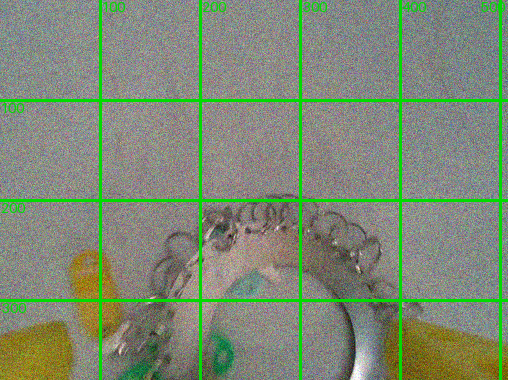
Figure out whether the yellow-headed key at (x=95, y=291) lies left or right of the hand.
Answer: left
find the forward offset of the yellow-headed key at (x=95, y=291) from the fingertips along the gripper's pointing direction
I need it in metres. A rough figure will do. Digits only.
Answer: 0.09
